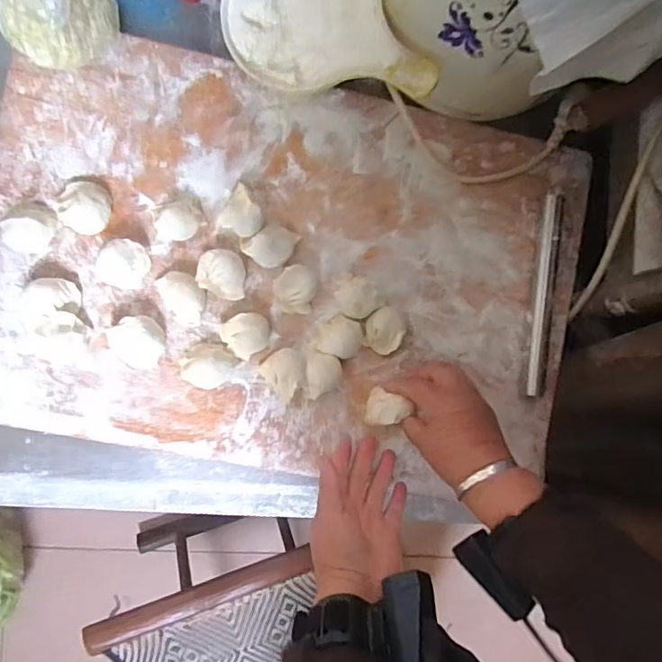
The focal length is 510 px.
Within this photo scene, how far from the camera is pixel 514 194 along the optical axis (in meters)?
0.552

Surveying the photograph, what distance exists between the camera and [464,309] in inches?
21.04

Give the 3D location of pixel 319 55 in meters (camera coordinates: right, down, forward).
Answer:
(-0.012, -0.251, 0.485)

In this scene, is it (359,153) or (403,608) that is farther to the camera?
(359,153)

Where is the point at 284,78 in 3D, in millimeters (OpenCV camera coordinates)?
(-44, -229, 482)

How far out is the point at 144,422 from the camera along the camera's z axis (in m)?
0.476

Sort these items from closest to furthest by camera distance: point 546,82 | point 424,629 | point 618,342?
point 424,629, point 546,82, point 618,342

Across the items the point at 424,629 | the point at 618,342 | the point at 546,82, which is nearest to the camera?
the point at 424,629

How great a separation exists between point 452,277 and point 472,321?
5.0cm

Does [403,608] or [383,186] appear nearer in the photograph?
[403,608]

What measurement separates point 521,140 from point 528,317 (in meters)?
0.188

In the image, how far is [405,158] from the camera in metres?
0.531

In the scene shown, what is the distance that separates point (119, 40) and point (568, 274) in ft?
1.656

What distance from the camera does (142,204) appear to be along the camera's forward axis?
0.490 meters

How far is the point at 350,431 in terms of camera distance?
50.9cm

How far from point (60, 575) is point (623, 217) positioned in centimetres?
102.8

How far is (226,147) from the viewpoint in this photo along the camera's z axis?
1.667 ft

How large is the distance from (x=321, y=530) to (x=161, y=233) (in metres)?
0.312

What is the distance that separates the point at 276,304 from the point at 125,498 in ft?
0.806

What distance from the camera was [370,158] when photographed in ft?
1.721

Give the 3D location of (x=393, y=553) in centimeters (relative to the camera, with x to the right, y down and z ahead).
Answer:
(5.2, 19.2, 42.2)

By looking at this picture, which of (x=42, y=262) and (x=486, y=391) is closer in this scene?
(x=42, y=262)

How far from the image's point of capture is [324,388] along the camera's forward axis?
487 millimetres
